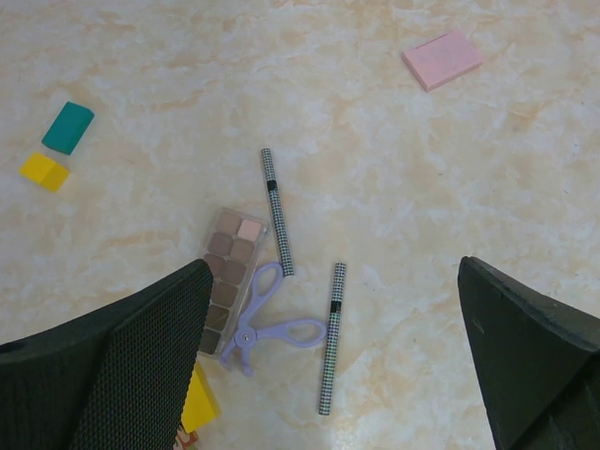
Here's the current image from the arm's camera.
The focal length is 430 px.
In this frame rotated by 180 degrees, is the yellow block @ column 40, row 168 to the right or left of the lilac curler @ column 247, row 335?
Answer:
Right.
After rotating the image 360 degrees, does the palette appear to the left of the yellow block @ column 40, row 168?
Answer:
No.
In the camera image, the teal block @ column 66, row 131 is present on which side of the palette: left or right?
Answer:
Left.
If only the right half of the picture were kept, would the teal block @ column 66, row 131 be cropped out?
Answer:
Yes.
